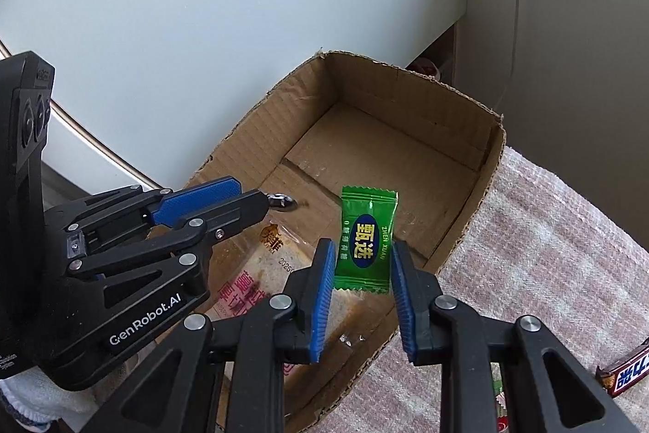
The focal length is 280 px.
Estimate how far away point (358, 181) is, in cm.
22.5
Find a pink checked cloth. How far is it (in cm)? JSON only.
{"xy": [536, 250], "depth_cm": 17.4}
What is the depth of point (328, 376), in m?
0.16
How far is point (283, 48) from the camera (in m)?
0.27
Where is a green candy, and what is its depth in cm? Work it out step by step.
Location: (368, 211)
Edge pixels: (360, 289), (370, 188)
Span in pixels = √((370 - 360)² + (289 - 188)²) = 101 px
True span ≈ 4.5 cm
Depth = focal length · true span / span in pixels = 280 · 4.5 / 101 = 12.5 cm
